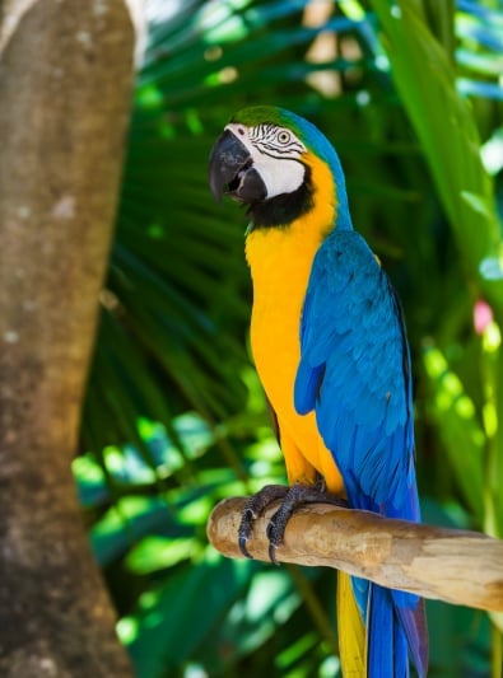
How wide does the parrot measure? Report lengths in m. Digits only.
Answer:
0.14
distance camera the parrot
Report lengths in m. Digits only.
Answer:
1.53
